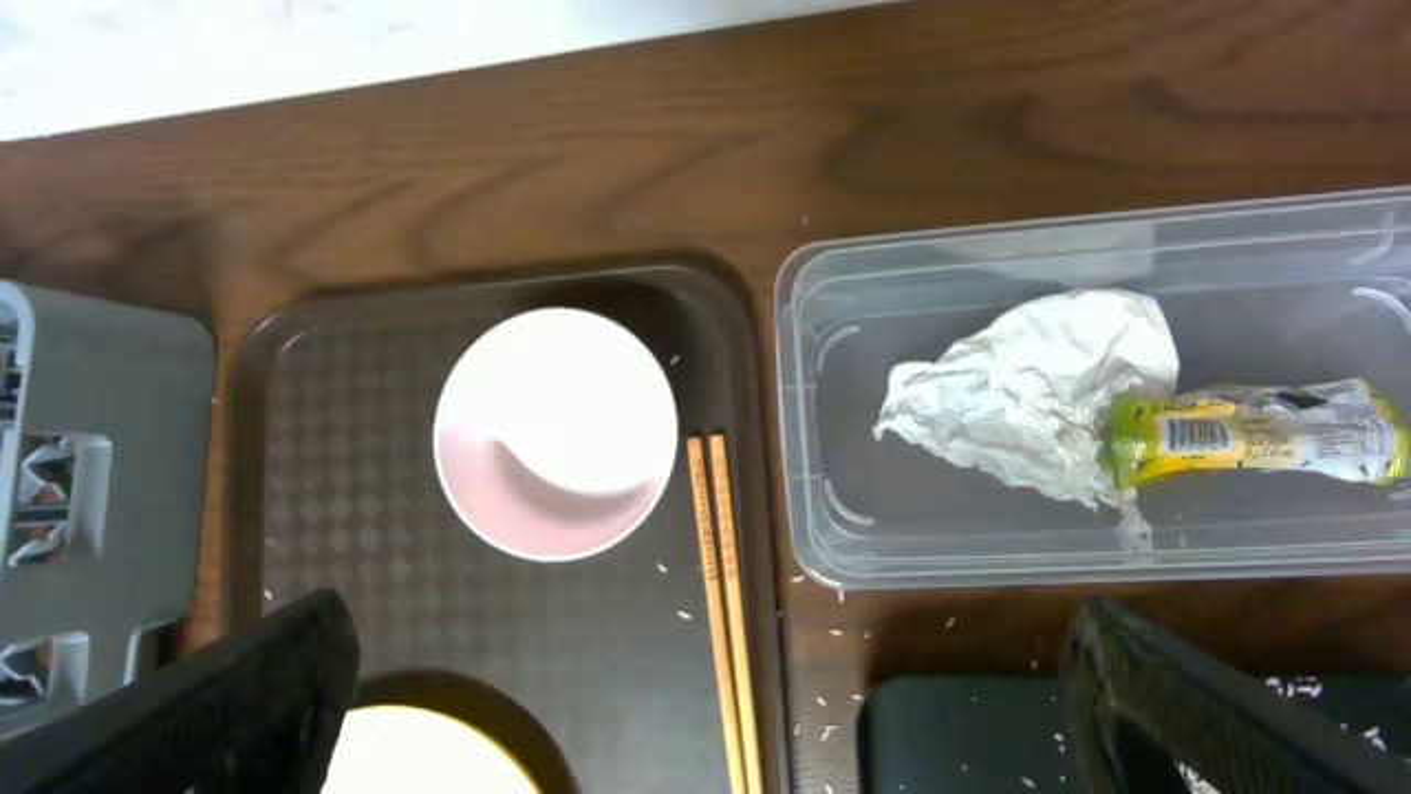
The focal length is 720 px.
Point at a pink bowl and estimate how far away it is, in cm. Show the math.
Pixel: (556, 409)
Endpoints: (556, 309), (556, 561)
Apparent span = 561 - 309 = 252 px
True span: about 12.3 cm
Depth = focal length * true span / apparent span = 720 * 12.3 / 252 = 35.1 cm
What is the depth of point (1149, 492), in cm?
33.6
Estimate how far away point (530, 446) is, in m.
0.379
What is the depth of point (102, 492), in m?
0.364
